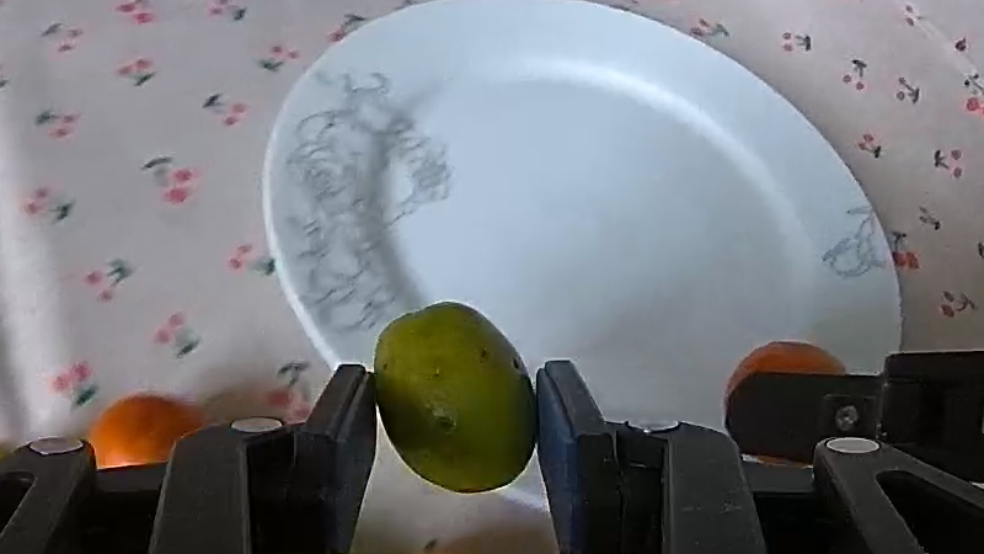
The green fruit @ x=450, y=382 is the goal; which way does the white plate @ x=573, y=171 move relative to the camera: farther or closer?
closer
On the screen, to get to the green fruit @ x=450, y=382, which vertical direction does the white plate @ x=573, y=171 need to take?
down
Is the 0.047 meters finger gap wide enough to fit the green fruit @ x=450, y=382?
yes
